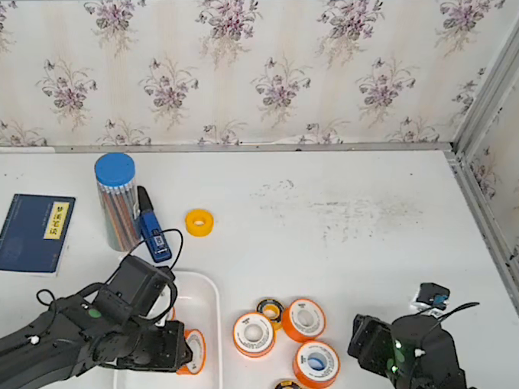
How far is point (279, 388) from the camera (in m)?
0.88
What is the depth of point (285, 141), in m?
1.28
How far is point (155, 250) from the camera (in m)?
1.03
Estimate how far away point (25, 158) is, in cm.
125.8
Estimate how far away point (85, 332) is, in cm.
59.9
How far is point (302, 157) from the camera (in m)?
1.25
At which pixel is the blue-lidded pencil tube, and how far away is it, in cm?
(116, 173), 93.5 cm
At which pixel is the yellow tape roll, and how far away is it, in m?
(199, 223), 1.103 m
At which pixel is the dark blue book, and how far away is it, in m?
(36, 227), 1.087 m
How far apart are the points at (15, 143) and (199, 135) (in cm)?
41.4
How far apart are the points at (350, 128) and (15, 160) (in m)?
0.76
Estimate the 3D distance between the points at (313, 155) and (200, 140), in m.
0.25
